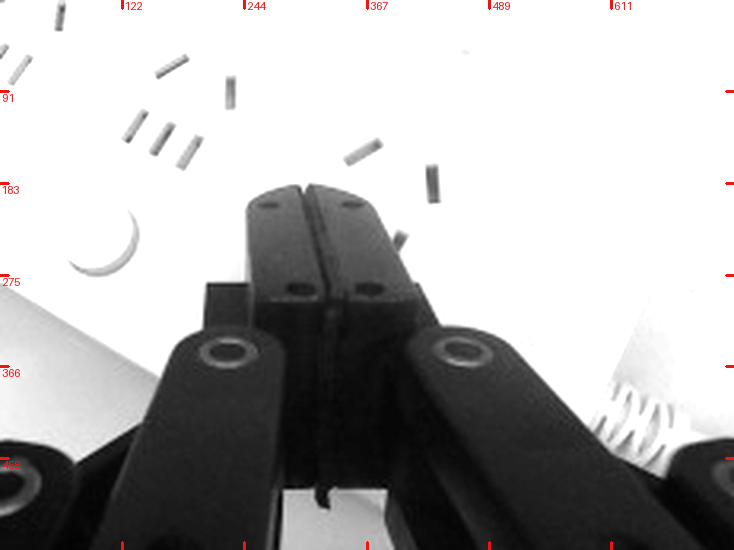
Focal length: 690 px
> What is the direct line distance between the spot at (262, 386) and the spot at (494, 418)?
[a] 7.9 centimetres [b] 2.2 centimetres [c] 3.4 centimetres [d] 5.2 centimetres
b
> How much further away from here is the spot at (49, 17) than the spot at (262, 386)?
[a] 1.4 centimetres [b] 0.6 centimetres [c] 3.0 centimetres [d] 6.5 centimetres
d
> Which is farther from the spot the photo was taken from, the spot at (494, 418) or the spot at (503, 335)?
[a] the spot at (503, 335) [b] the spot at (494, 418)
a
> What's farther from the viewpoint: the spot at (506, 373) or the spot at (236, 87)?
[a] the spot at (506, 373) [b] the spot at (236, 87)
b
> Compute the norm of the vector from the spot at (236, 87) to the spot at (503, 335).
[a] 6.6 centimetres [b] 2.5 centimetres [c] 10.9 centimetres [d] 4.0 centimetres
a
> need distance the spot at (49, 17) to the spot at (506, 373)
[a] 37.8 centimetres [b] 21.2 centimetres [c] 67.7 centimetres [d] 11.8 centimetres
d
